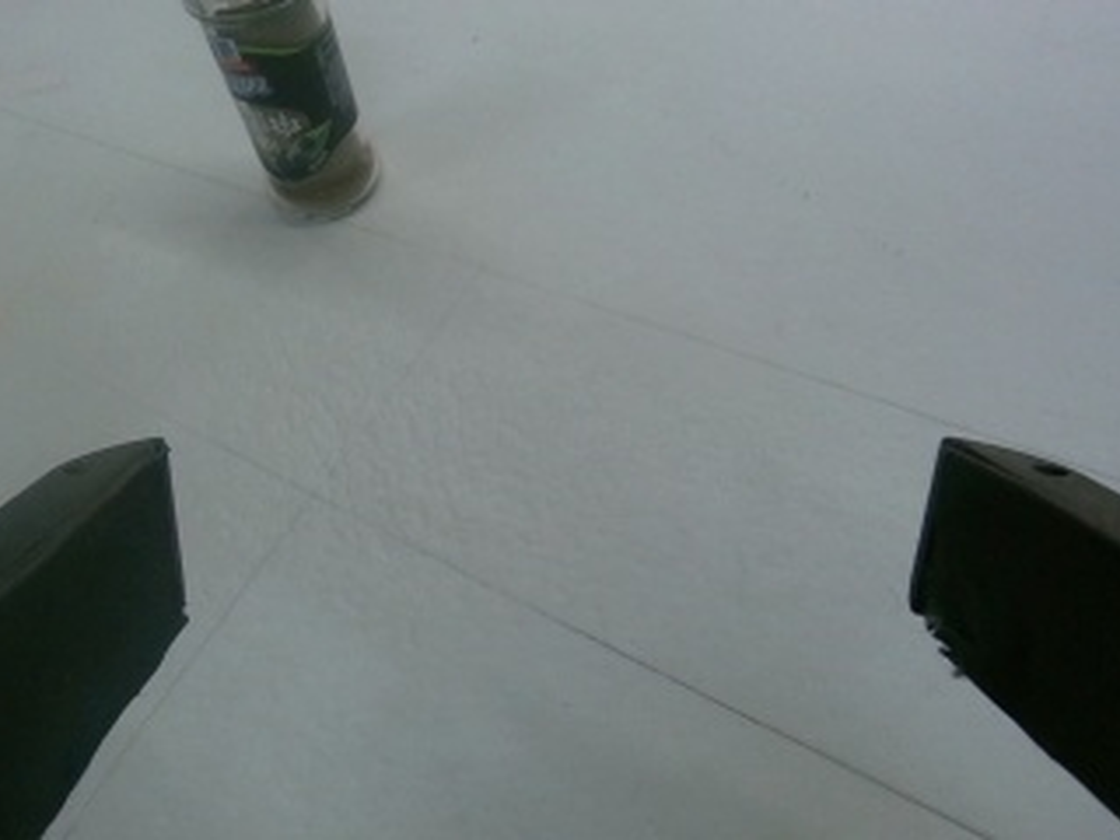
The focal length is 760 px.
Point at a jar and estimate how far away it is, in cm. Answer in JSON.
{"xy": [299, 106], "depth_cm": 23.2}
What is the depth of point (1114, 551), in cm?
6.7
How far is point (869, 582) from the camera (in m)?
0.175
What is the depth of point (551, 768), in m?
0.163
